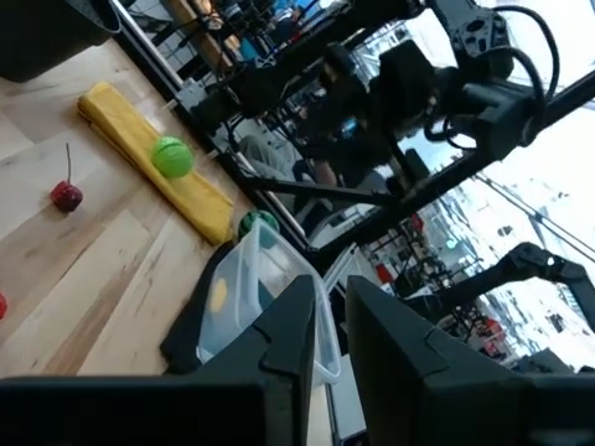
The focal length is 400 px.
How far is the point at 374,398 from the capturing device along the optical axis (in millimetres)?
81

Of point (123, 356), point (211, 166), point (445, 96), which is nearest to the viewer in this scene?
point (123, 356)

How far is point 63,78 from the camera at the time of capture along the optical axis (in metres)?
0.440

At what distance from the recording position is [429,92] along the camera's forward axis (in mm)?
436

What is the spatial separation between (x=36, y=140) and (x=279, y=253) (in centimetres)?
27.3

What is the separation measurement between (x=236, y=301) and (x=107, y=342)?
0.330 ft

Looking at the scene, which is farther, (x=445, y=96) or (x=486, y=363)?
(x=445, y=96)

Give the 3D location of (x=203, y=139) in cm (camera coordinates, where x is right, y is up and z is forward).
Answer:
(-17.0, 15.1, 73.0)

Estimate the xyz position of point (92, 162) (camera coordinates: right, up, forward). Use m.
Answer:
(-0.202, 0.059, 0.395)

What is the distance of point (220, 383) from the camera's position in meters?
0.035

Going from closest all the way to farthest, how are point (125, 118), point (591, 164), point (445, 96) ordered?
1. point (445, 96)
2. point (125, 118)
3. point (591, 164)

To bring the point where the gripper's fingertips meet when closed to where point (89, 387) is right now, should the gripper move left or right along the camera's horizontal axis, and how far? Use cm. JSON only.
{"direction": "left", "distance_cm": 2.9}

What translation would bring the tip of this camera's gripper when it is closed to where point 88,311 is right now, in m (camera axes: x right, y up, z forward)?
(-0.161, -0.043, 0.177)

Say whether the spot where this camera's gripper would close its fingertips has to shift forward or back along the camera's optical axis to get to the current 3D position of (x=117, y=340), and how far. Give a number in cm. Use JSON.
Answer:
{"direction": "forward", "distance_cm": 18.5}

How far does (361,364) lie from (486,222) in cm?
472.4

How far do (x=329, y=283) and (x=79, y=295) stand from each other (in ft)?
1.742

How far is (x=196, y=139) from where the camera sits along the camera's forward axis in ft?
2.342

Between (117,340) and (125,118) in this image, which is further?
(125,118)

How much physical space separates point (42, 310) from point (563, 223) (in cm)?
514.3

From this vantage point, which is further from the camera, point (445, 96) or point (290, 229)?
point (290, 229)

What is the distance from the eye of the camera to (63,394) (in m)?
0.034

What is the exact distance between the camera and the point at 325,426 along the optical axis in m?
0.499

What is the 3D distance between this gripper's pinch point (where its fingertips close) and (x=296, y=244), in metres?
0.735

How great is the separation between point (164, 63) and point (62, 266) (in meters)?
0.582

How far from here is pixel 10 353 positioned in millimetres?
223

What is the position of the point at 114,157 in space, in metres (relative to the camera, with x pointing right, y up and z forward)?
(-0.199, 0.071, 0.438)

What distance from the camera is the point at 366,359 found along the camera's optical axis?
0.282ft
